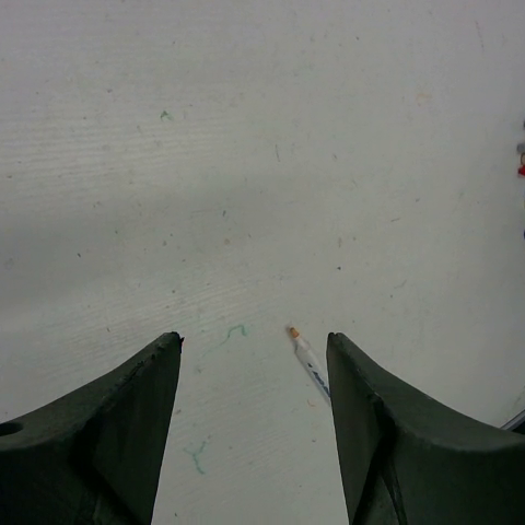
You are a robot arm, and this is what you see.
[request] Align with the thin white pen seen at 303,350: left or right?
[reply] It's right for the thin white pen seen at 303,350.
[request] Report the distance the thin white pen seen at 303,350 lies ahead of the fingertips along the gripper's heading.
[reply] Approximately 3.5 inches.
